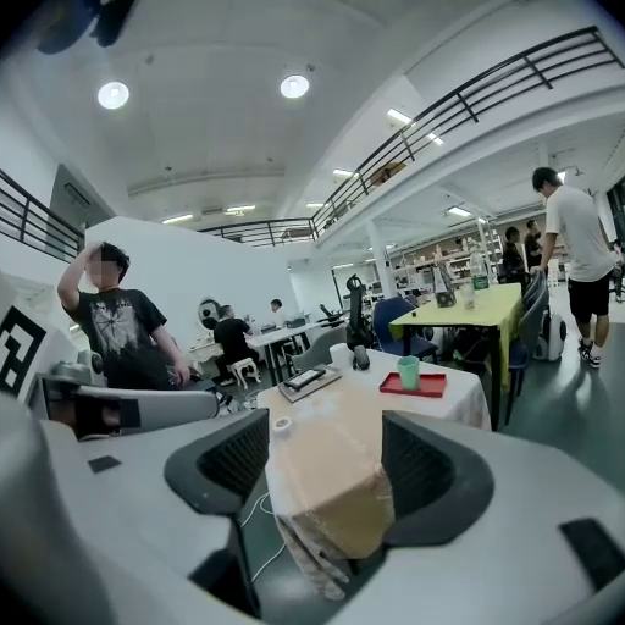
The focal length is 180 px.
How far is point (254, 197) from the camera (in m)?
4.824
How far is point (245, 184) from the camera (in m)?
4.373
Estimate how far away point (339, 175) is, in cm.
420.5
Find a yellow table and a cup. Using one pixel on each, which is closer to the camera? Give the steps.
Yellow table: at (481, 304), depth ≈ 82.0 cm
Cup: at (409, 371), depth ≈ 48.1 cm
Comparison: 48.1 < 82.0
Closer to the camera: cup
